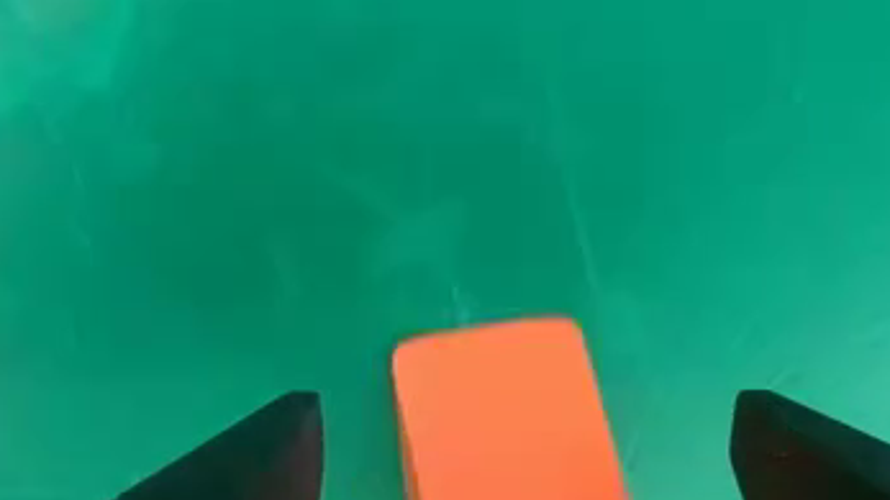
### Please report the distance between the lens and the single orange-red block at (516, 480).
8.9 cm

